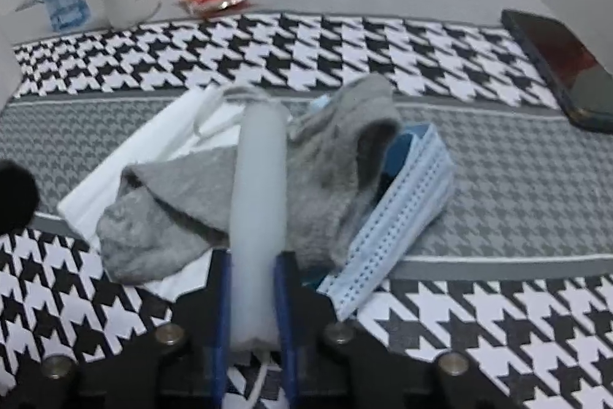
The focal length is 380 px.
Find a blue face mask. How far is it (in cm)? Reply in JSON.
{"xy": [405, 201], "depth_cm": 12.9}
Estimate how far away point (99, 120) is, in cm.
24.0
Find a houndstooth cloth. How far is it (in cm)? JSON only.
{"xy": [526, 329], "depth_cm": 10.8}
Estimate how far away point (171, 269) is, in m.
0.15
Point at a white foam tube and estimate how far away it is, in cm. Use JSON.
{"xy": [259, 176], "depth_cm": 14.7}
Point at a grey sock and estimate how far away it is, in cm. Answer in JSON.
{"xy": [160, 212], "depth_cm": 15.7}
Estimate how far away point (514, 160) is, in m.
0.17
